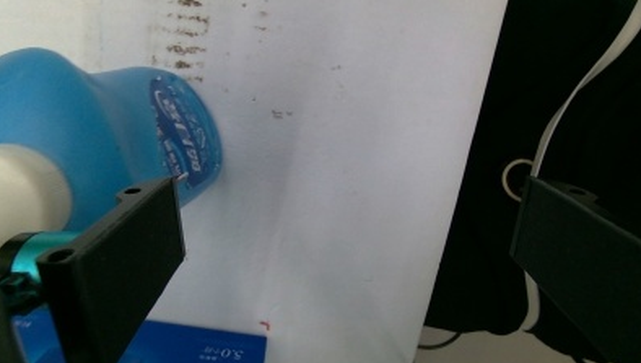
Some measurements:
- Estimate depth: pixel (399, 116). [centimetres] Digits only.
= 29.2
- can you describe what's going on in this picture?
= a gripper with two black jaws is hovering over a white surface that has some dark smudges on it. a blue bottle with a label lies on the left, and part of a blue printed item shows at the bottom. on the right there's a dark area with a pale cord or strap running across it.
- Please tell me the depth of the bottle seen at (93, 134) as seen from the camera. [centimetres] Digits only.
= 12.1
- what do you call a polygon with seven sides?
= a heptagon
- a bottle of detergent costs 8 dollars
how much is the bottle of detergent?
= 8 dollars
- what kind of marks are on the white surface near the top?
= there are dark, speckled smudges lined up in short rows.
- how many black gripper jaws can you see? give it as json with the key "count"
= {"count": 2}
